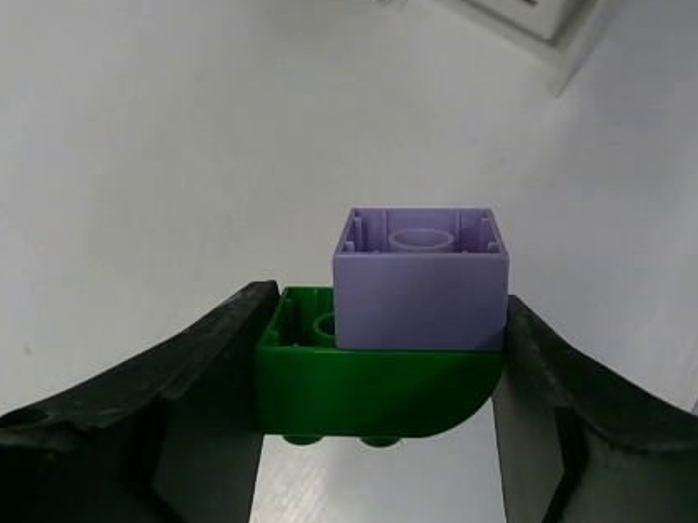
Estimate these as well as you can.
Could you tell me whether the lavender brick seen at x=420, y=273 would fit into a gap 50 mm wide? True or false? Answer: True.
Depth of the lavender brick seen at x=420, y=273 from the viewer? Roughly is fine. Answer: Approx. 5 in.
